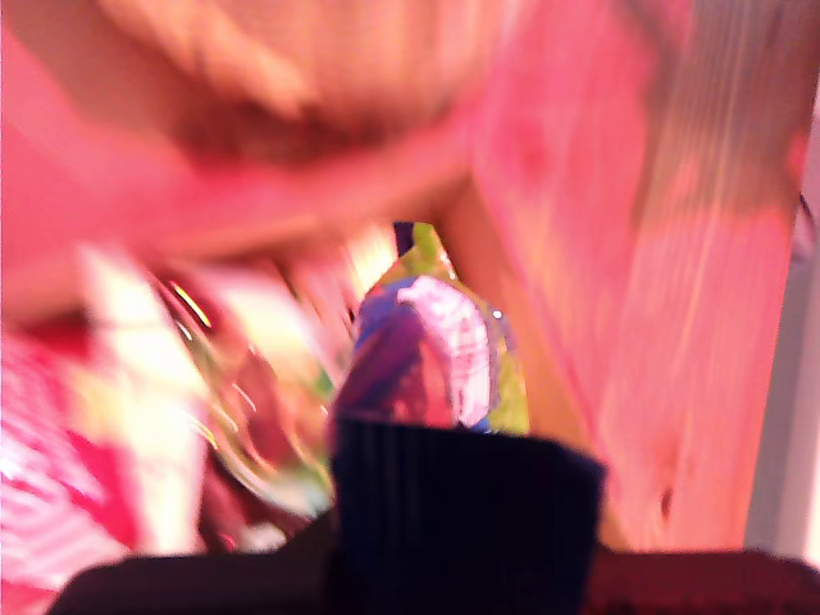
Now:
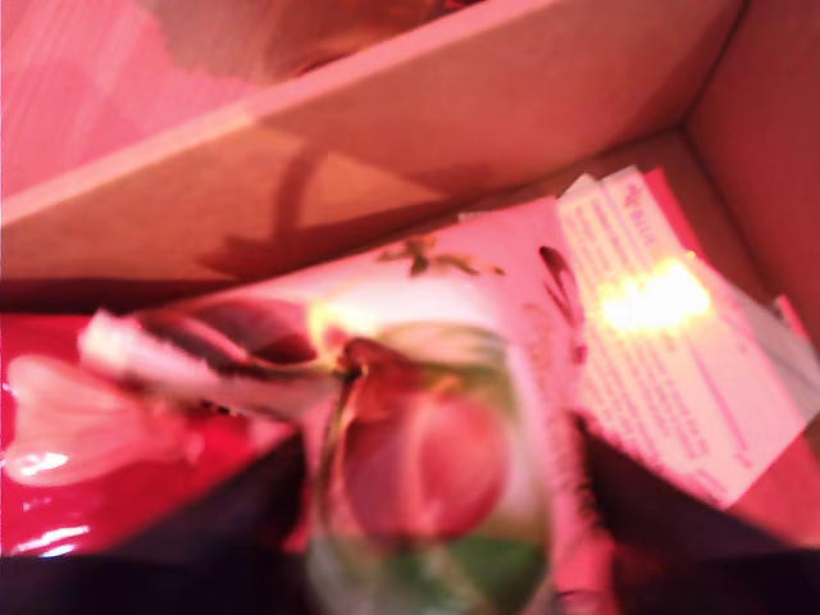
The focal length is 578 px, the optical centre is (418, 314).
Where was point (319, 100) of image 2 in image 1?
[233, 247]
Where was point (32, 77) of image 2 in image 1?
out of view
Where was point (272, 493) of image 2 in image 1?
on the gripper
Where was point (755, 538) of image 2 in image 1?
on the gripper
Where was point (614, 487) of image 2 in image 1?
on the gripper
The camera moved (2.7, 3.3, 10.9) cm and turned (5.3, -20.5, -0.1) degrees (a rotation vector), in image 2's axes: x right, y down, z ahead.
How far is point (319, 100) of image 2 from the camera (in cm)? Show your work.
In image 1: (233, 247)
Lens distortion: small
Corrected for the turn = (233, 247) rotated by (-5.3, 20.5, 0.1) degrees = (446, 303)
Shift in y = 303 − 100 = 203 px
Pixels from centre = 303 − 314 = -11 px
Depth = (focal length × move down − pixels from centre × move ahead) / shift = (578 × 3.3 − (-11) × 10.9) / 203 = (1907.4 − (-119.9)) / 203 = 2027.3 / 203 = 10.0 cm
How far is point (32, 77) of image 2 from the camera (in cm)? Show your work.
In image 1: out of view, so can't triangulate
Depth ≈ 19.6 cm
